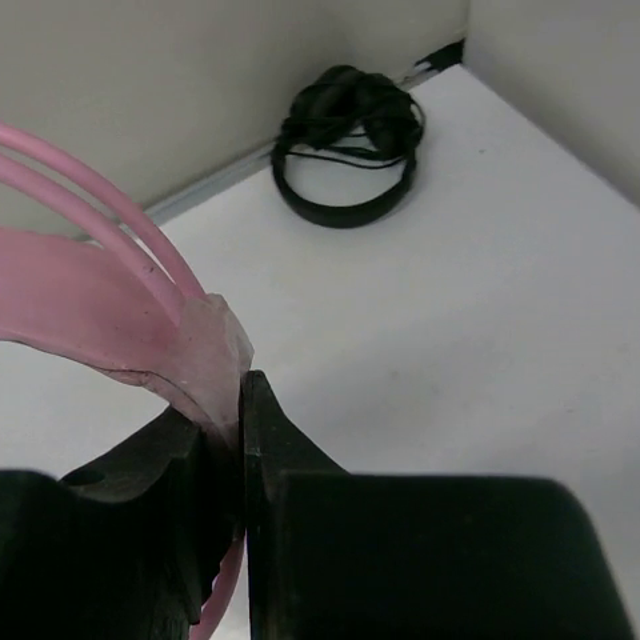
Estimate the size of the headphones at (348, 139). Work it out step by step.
Real size ≈ 16.8 cm
Edge pixels: (328, 225), (365, 74)
Size in the image = √((365 − 328)² + (225 − 74)²) = 155 px
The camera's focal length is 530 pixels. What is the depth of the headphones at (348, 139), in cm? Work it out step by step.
Distance from the camera = focal length × real size / size in the image = 530 × 16.8 / 155 = 57.4 cm
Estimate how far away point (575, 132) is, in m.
0.55
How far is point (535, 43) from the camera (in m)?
0.54
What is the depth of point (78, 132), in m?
0.53
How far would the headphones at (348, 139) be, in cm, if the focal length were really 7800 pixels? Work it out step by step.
Distance from the camera = focal length × real size / size in the image = 7800 × 16.8 / 155 = 845.4 cm
